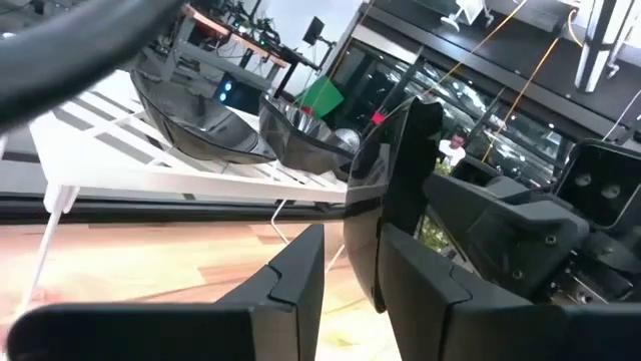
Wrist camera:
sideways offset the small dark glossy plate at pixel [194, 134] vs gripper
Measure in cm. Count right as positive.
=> -8.6
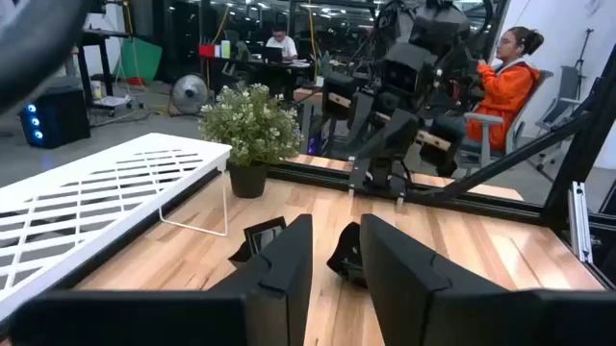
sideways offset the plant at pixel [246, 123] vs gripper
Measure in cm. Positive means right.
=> -11.6
